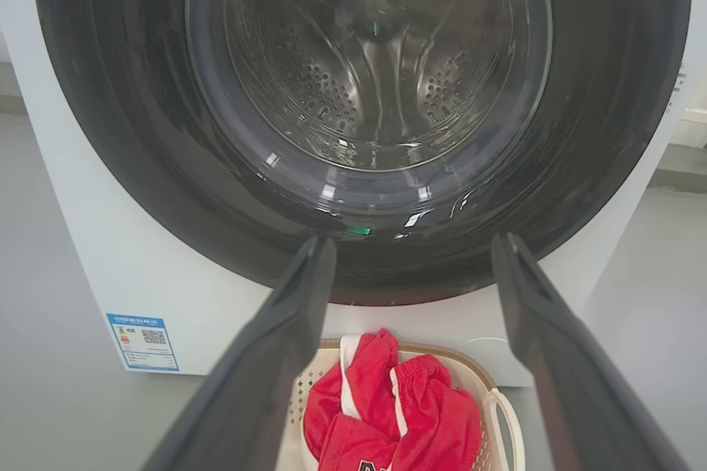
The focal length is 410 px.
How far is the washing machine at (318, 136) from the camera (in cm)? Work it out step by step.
Actual span ≈ 60.8 cm
Opposite edges: (36, 136), (668, 136)
Span in the image = 668 − 36 = 632 px
Distance from the camera = focal length × actual span ÷ span in the image = 410 × 60.8 ÷ 632 = 39.4 cm
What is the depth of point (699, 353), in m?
0.743
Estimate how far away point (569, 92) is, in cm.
34.6
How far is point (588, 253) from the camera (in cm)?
46.9
